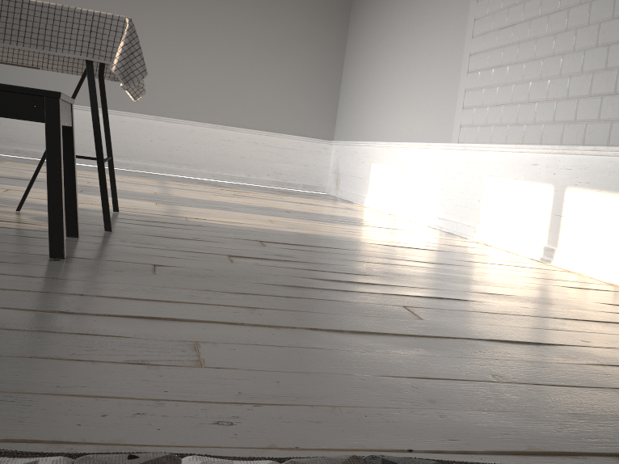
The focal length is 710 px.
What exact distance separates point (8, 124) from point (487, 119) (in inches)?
200

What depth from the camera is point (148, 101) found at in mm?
7528

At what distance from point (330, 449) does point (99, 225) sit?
2.09m

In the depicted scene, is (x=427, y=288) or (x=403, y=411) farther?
(x=427, y=288)

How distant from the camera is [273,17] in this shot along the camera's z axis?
7694mm

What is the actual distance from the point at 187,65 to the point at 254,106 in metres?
0.83

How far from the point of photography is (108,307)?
5.05 feet

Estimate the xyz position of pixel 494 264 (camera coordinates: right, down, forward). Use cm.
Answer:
(83, 15, 321)

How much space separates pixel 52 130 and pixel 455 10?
3765 mm

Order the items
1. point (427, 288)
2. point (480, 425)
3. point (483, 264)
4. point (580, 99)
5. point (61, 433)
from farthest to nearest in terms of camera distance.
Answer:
point (580, 99) > point (483, 264) > point (427, 288) > point (480, 425) > point (61, 433)

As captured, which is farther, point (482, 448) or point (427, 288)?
point (427, 288)

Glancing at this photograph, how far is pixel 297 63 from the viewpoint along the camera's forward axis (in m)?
7.82

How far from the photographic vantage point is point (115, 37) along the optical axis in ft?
8.35

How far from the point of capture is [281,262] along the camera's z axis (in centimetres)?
249

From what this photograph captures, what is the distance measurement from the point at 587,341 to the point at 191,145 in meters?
6.32

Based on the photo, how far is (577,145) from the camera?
3.41m

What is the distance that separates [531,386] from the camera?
4.39 ft

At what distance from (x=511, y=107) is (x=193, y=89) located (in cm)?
437

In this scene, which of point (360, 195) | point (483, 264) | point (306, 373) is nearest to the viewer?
point (306, 373)

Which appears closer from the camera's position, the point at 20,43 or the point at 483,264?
the point at 20,43

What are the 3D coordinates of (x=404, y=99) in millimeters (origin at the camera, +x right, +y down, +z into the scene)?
(796, -1114, 5902)

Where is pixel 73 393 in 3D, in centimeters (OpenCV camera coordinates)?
(-33, 22, 103)

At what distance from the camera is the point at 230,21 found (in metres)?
7.60
